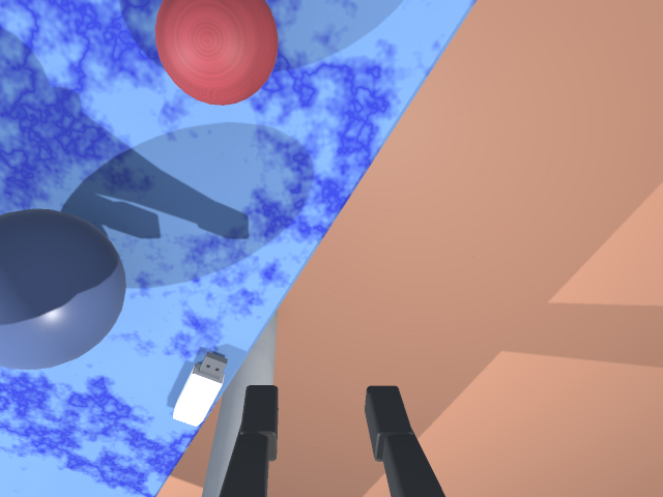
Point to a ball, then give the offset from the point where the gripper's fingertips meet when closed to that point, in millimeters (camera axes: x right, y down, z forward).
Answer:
(217, 47), offset (-33, -110, -4)

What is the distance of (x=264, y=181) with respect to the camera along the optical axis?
0.627ft

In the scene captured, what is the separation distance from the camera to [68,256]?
5.86 inches

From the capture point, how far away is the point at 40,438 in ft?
0.803

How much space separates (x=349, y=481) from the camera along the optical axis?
1.292m

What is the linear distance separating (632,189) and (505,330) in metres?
0.411

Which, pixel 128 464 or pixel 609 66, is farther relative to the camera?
pixel 609 66

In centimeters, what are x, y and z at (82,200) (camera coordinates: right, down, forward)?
(-11.7, -2.3, 18.7)

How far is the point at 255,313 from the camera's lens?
0.721 feet

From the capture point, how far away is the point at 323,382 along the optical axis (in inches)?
44.25

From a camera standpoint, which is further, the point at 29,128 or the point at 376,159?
the point at 376,159

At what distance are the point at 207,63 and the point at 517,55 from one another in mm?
854

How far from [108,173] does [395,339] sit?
97.2cm

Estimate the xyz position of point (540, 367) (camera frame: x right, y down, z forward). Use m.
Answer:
(0.535, 0.307, 1.155)

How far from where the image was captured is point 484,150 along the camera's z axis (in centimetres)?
90.1

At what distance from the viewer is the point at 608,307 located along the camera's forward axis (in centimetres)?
109.1

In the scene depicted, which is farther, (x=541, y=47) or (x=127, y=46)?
(x=541, y=47)

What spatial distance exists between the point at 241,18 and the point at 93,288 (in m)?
0.111

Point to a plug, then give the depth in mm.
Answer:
[200,389], 226 mm
